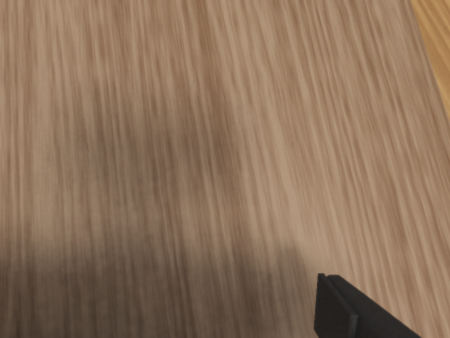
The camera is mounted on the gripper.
In the left-right direction, the spot at pixel <254, 62> is displaced from the claw by 0.05 m right.
In the left-right direction, the spot at pixel <414, 101> is displaced from the claw by 0.11 m right.
In the pointing direction, the distance still to close between the jaws and the spot at pixel <254, 62> is 0.08 m.
Ignoring sideways offset, the spot at pixel <414, 101> is ahead of the fingertips along the gripper's axis by 0.07 m.
From the wrist cam's viewpoint, getting the tool on the spot at pixel <414, 101> means going up.
In the gripper's camera frame, the direction toward the spot at pixel <254, 62> is up.
